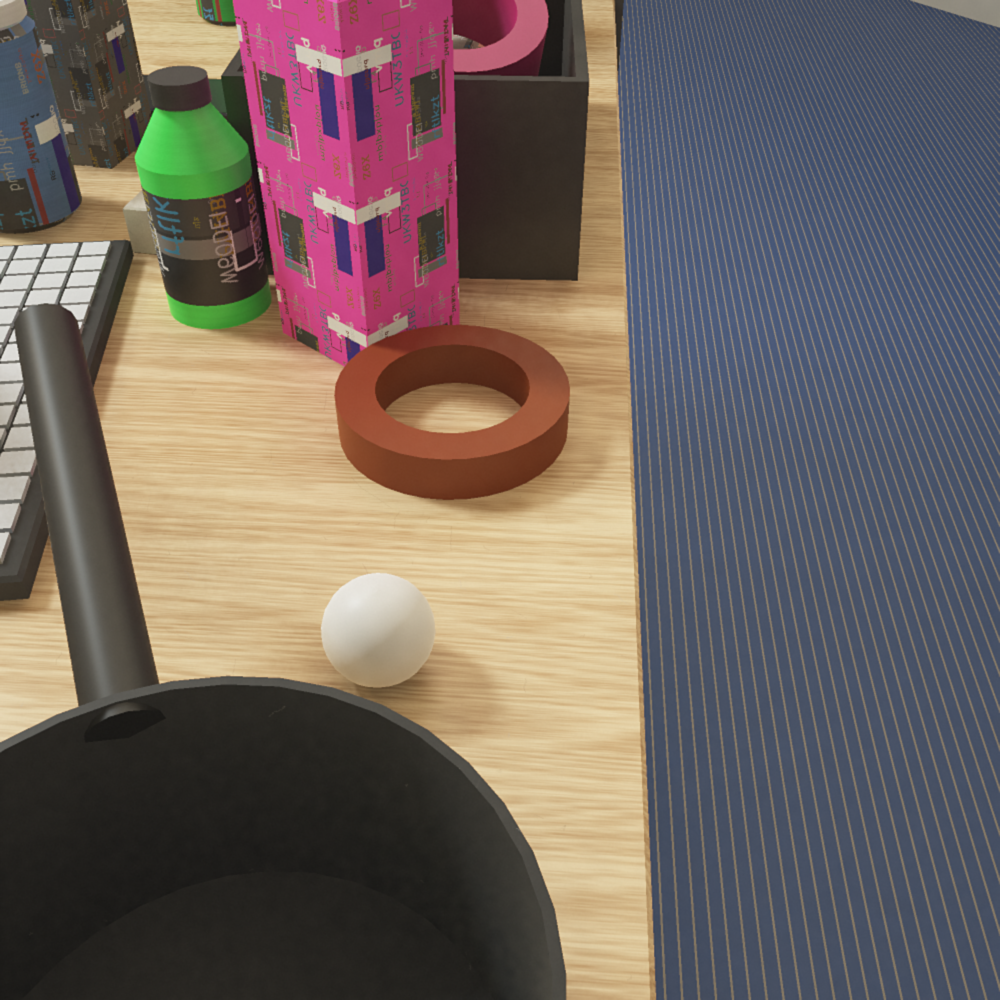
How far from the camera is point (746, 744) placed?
1361mm

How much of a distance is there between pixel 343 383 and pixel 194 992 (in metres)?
0.289

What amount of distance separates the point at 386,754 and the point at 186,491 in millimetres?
247

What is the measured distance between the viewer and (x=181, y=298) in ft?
1.936

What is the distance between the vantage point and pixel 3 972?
0.979 ft

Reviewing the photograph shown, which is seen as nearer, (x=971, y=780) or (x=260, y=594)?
(x=260, y=594)

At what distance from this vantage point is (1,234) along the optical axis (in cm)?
68.7

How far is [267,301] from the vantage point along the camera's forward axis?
61.5 cm

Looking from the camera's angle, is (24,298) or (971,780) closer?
(24,298)

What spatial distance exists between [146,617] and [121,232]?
358 millimetres

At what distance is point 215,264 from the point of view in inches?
22.61

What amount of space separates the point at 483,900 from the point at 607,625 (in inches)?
6.33

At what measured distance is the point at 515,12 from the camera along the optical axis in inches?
24.57

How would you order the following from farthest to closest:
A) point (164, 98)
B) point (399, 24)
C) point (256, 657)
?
point (164, 98), point (399, 24), point (256, 657)

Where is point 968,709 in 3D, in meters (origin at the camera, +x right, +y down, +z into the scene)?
(0.627, 0.281, 1.406)

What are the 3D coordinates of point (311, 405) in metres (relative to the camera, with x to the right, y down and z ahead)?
(-0.098, -0.049, 0.543)

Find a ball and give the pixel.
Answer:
(378, 630)

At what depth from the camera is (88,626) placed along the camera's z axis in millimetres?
294
